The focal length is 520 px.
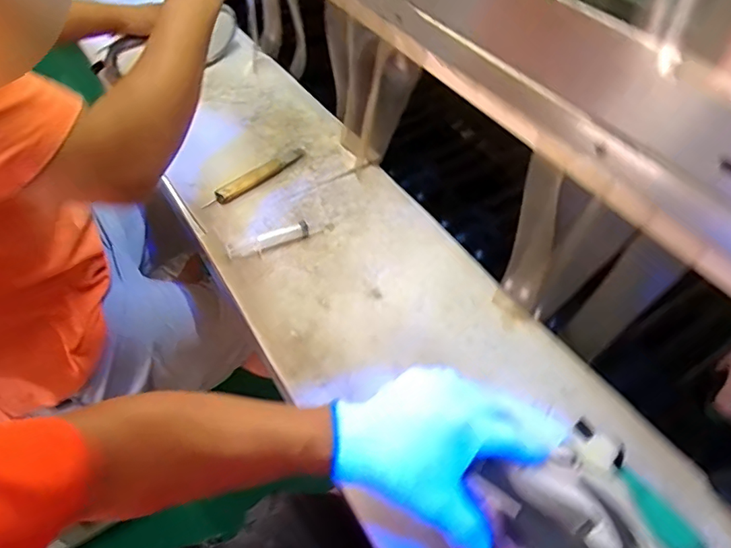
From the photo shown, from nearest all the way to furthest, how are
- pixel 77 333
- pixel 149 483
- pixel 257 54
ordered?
pixel 149 483, pixel 77 333, pixel 257 54

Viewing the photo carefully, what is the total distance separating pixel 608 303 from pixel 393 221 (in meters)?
0.303

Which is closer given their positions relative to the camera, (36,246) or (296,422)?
(296,422)

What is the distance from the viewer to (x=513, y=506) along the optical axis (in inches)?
16.28

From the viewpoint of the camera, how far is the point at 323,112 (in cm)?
91.1

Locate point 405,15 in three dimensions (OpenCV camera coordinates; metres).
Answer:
(0.047, -0.314, 0.637)

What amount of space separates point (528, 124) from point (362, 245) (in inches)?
10.74

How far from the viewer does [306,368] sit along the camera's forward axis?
59.5cm

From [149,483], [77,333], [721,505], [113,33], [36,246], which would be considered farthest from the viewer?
[113,33]

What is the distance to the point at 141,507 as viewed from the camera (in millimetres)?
406

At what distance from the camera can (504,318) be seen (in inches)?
25.84

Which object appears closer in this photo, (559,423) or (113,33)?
(559,423)

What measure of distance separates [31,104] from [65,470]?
310 millimetres

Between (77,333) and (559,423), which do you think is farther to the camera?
(77,333)

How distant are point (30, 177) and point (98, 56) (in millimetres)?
637

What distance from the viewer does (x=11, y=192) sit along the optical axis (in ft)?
1.548

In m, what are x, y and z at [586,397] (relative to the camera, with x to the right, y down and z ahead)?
(0.237, 0.134, 0.587)

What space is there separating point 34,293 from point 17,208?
14.6 cm

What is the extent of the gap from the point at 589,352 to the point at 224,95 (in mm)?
771

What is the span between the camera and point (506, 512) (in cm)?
41.3

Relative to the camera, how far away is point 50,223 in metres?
0.605

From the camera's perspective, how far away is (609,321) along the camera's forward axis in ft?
1.894

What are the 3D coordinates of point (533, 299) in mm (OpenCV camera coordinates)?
(205, 31, 664)
